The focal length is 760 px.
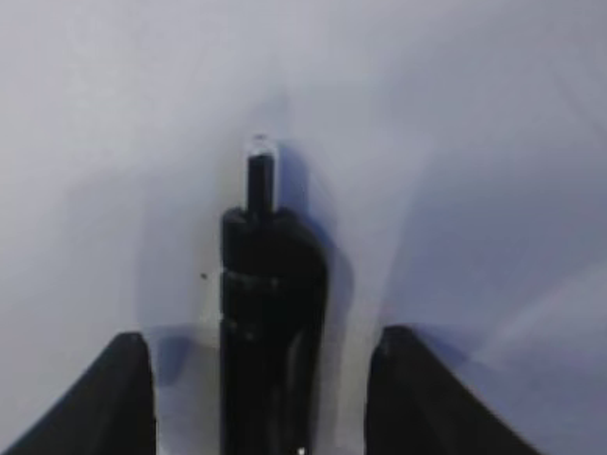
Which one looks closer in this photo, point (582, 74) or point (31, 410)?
point (582, 74)

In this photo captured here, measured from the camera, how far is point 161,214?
0.12 metres

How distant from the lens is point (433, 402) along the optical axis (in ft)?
0.31

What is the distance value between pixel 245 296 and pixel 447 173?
0.113 ft

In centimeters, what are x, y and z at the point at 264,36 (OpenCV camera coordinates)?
(-0.6, -2.8, 11.0)

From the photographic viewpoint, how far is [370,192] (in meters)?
0.12

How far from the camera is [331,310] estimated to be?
12.1 cm

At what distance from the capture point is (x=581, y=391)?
0.12 metres

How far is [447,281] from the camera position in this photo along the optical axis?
0.386 feet

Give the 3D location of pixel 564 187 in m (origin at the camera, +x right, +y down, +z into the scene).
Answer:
(0.037, -0.006, 0.112)

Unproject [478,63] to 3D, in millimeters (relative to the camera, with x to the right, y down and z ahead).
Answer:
(24, -23, 108)

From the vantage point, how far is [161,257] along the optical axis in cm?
12.2

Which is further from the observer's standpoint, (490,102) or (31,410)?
(31,410)

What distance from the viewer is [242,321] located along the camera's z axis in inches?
4.47

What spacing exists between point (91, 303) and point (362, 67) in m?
0.06

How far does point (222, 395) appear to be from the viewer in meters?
0.12

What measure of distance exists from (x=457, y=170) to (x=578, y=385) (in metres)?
0.04

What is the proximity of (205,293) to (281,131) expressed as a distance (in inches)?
1.16

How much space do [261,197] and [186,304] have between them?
2.5 cm

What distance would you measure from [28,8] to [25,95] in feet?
0.04
